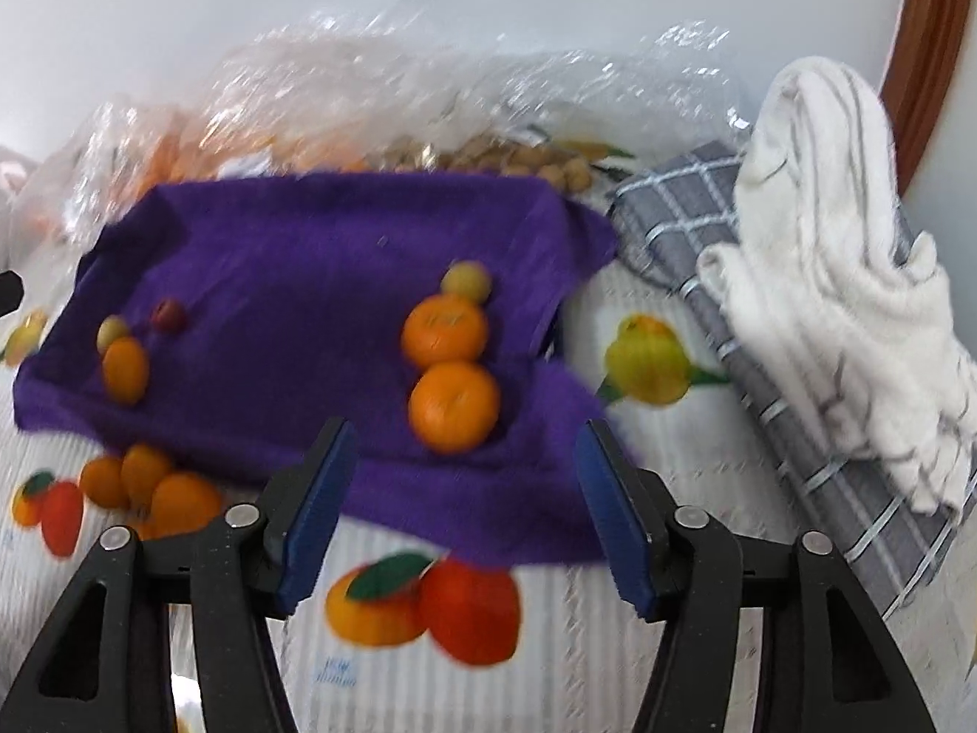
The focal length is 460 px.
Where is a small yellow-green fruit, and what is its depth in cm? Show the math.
Position in the image: (467, 281)
Endpoints: (446, 273), (491, 288)
Span in the image = sqrt((491 - 446)^2 + (288 - 273)^2) = 47 px
Actual span ≈ 2.6 cm
Distance = focal length * actual span / span in the image = 460 * 2.6 / 47 = 25.4 cm
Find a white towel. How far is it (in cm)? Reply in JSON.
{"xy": [842, 252], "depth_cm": 16.9}
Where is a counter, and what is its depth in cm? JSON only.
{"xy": [532, 680], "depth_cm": 13.8}
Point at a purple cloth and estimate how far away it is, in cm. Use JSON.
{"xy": [310, 267], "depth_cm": 28.8}
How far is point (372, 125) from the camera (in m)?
0.31
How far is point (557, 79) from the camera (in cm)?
25.4
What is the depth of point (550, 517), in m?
0.16
